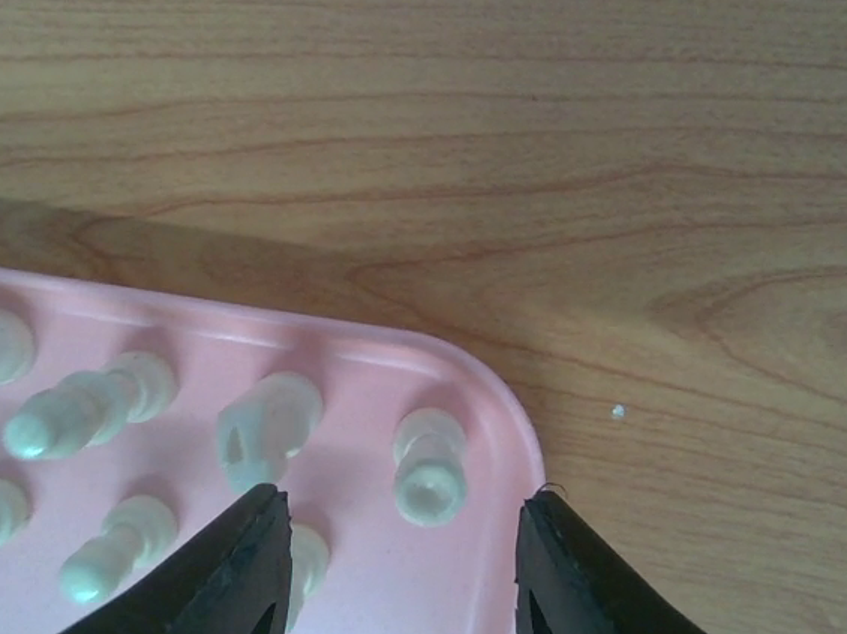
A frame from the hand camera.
The vertical component of the pink tray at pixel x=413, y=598's offset from the gripper axis, in the wrist image, is five centimetres down.
